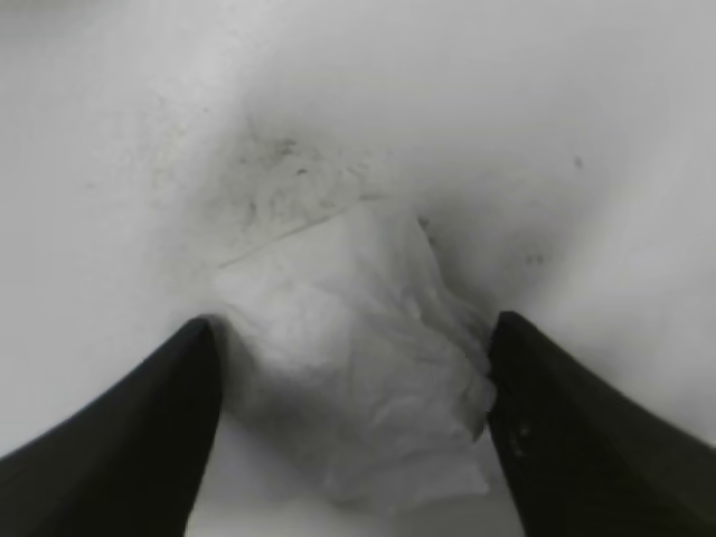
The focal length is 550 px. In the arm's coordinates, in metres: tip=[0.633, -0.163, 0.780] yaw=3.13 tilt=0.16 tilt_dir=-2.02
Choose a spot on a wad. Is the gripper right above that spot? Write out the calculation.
Wad: pixel (359, 357)
Spot straight below the gripper: (355, 363)
Gap right in the image: about -0.001 m
Gap up in the image: about 0.011 m
Image right, in the arm's axes = (cos(yaw), sin(yaw)) = (cos(3.13), sin(3.13)) = (-1.000, 0.012)
Image up, in the arm's axes = (-sin(yaw), cos(yaw)) = (-0.012, -1.000)
Move = gap right * image right + gap up * image up = -0.001 * (-1.000, 0.012) + 0.011 * (-0.012, -1.000) = (0.001, -0.011) m
Goal = tip + move = (0.633, -0.163) + (0.001, -0.011) = (0.634, -0.174) m
Length of the move = sqrt(0.001^2 + (-0.011)^2) = 0.011 m
Lined up (within 0.02 m)? 0.011 < 0.02, so yes
